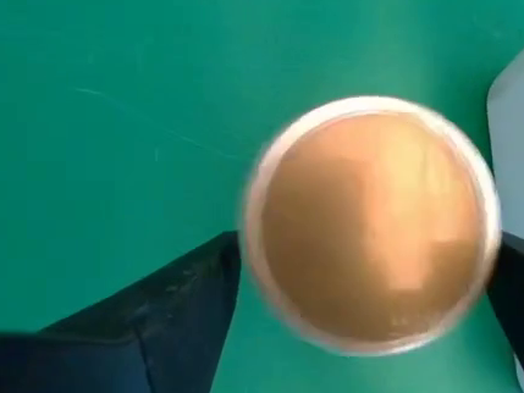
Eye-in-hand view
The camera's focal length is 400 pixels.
For a 12cm opening, is the tan-topped round spice jar narrow enough?
yes
Find the distance between the tan-topped round spice jar and the camera. In centimetres, please.
approximately 8.5cm
